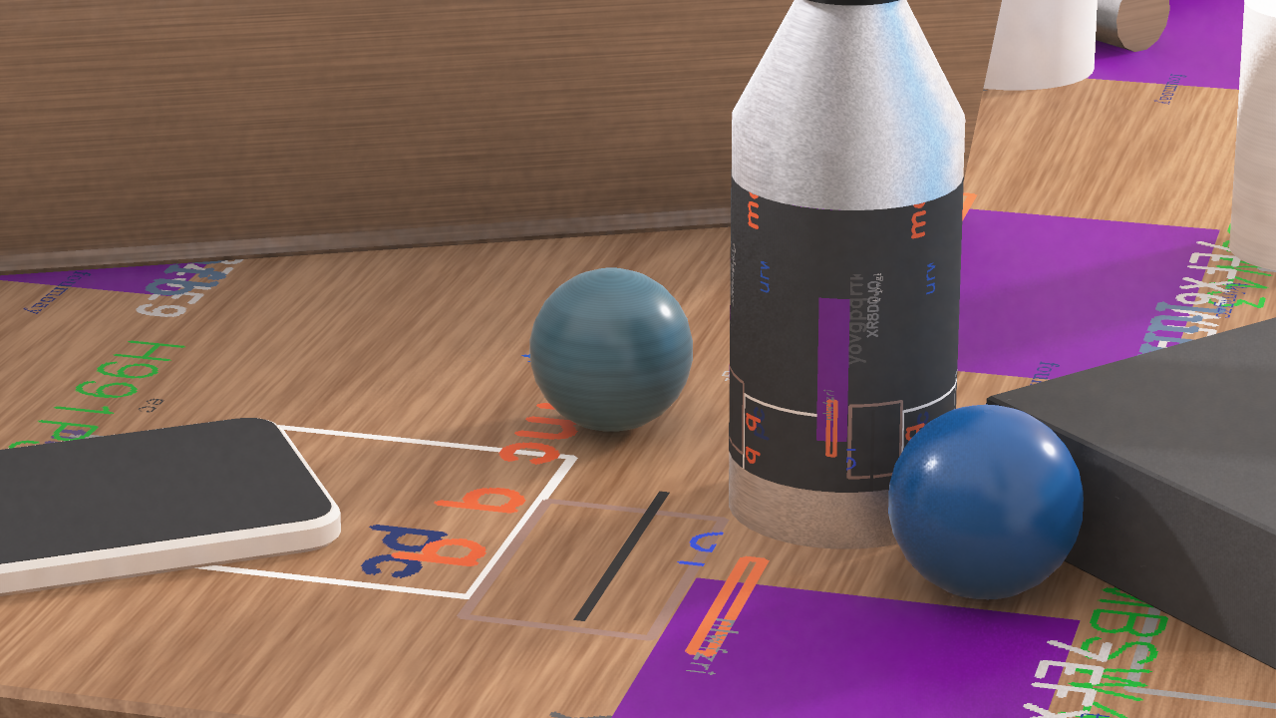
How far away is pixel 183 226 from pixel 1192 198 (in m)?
0.31

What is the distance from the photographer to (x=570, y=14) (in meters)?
1.01

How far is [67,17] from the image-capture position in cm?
98.1

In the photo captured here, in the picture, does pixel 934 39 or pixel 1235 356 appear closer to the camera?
pixel 1235 356

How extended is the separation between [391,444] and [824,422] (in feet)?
0.43

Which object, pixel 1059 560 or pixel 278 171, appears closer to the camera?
pixel 1059 560

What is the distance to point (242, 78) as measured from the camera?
3.309 ft

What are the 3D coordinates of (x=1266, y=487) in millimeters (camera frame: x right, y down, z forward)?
(144, 29, 814)

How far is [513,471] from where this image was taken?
909mm

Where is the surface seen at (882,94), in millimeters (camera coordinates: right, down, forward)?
(57, -62, 830)

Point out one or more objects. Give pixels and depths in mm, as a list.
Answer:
- ball [985, 502]: 810 mm

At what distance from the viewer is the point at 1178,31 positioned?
1290 millimetres

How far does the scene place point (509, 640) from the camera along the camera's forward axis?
81.6 centimetres

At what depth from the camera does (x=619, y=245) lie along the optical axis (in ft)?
3.52

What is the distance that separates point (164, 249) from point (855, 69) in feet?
0.97

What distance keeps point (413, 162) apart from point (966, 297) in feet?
0.55

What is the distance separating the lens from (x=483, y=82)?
1.03 metres

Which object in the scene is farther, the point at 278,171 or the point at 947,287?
the point at 278,171
